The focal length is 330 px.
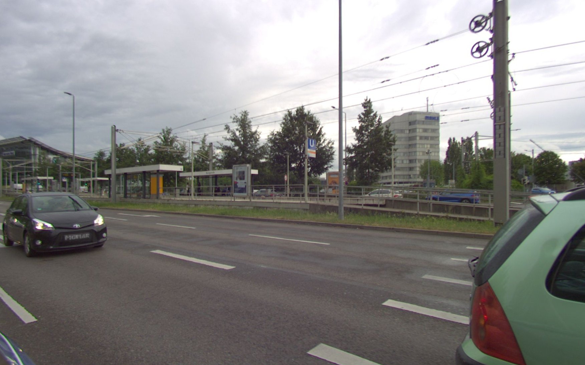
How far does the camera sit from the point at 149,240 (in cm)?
990

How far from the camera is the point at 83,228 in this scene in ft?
26.2

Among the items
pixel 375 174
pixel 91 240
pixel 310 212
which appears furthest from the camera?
pixel 375 174

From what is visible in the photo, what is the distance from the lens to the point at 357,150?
40053 millimetres

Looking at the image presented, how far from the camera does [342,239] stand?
9.62m

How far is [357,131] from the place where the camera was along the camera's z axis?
40711 millimetres

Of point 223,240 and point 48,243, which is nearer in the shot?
point 48,243

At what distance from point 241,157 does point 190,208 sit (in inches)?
1253

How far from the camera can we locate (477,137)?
41.5m

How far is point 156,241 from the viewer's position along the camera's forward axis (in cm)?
967

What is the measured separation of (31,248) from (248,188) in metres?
12.6

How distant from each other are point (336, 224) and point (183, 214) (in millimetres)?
10197

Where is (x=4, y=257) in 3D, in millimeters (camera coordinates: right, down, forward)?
(-6802, 1731, 7542)

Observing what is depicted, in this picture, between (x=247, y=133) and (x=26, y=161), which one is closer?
(x=247, y=133)

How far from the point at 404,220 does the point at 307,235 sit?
4.09 meters

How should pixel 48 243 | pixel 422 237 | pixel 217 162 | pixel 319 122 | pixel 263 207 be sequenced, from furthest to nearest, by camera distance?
pixel 217 162, pixel 319 122, pixel 263 207, pixel 422 237, pixel 48 243

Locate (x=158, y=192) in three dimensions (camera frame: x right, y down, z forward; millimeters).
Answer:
(-10800, 772, 26273)

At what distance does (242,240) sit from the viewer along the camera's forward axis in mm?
9677

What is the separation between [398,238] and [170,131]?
68.0 metres

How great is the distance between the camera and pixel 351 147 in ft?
134

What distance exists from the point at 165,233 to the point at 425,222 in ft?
30.4

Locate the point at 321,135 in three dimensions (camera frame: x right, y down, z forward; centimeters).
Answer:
(417, -646, 4777)

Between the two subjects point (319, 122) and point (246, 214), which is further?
point (319, 122)
